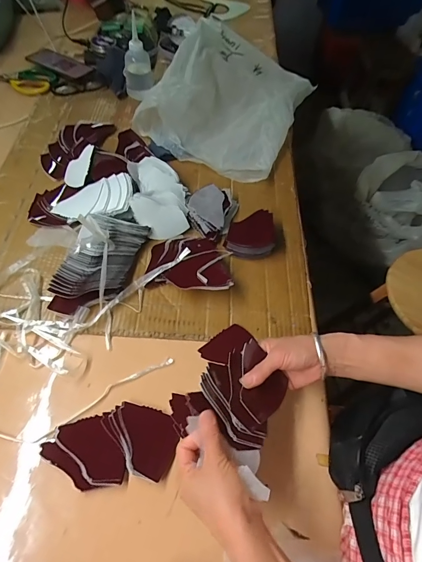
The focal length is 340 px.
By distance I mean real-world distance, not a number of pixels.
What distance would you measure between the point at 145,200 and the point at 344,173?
1.22 metres

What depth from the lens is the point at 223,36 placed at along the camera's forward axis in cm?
89.5

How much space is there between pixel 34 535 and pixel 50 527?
17mm

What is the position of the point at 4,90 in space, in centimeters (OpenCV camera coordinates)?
(-51.8, -47.7, 85.1)

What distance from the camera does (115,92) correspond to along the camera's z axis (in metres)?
0.85

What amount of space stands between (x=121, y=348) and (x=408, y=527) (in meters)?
0.40

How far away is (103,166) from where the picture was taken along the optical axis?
0.64 metres

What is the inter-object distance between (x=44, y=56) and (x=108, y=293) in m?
0.76

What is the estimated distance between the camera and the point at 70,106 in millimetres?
822

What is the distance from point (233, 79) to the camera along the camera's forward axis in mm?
878

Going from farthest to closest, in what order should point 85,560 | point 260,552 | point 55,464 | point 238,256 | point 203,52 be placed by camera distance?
1. point 203,52
2. point 238,256
3. point 55,464
4. point 85,560
5. point 260,552

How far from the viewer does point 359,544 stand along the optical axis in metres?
0.35

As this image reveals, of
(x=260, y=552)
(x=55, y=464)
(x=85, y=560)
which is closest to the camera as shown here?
(x=260, y=552)

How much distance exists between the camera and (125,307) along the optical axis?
1.789ft

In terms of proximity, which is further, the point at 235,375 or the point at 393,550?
the point at 235,375

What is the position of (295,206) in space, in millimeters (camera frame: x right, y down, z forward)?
(173, -152, 692)

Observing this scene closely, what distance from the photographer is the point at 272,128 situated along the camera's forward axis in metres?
0.79

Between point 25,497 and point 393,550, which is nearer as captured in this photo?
point 393,550

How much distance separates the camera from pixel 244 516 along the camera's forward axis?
319 mm

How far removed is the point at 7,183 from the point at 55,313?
13.02 inches

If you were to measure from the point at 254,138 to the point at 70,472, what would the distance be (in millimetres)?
738

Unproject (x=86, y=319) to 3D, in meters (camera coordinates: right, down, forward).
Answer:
(-0.195, 0.060, 0.532)

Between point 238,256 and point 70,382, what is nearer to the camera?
point 70,382
